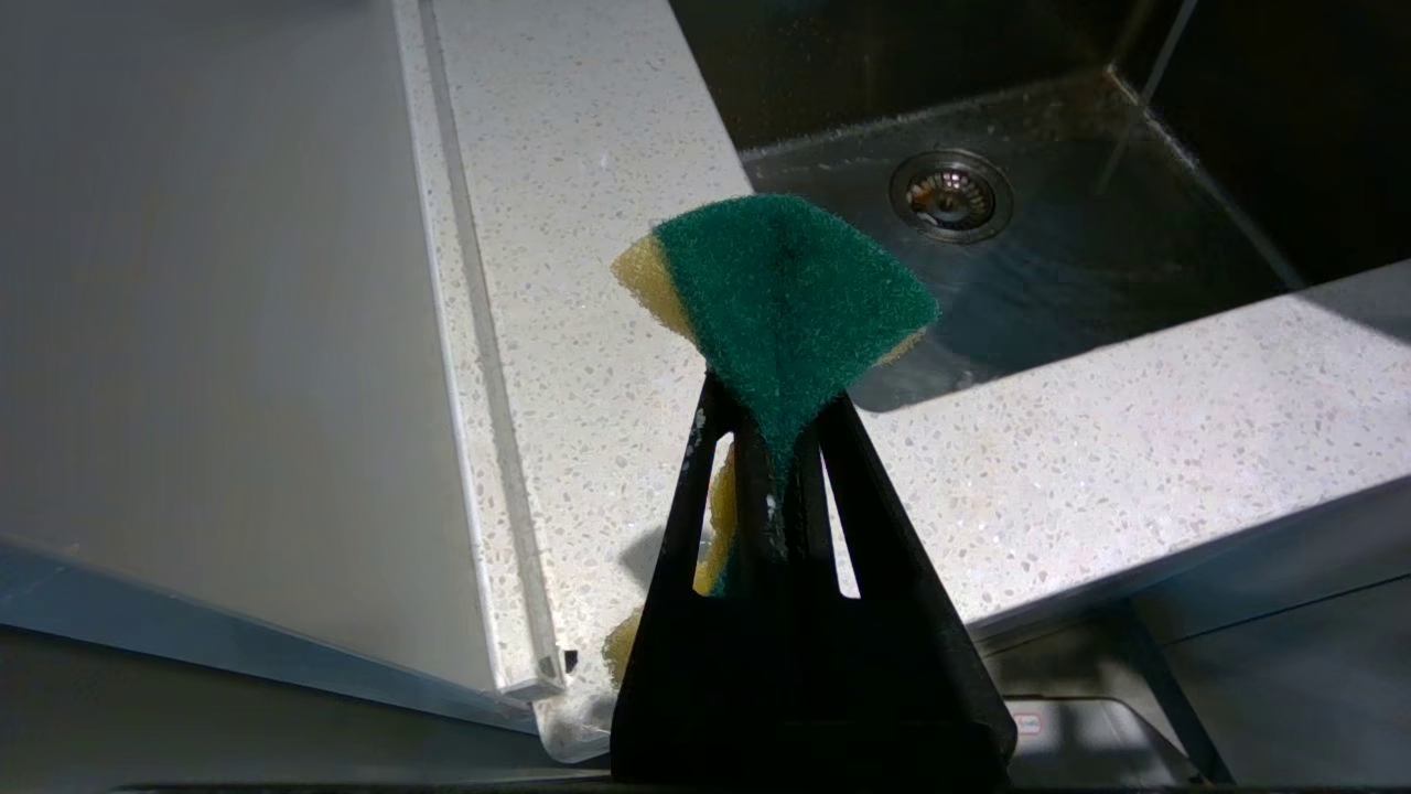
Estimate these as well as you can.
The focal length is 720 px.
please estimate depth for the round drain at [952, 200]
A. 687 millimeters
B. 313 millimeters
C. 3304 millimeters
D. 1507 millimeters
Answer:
A
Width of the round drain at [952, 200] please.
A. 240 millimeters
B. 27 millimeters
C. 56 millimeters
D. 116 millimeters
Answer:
D
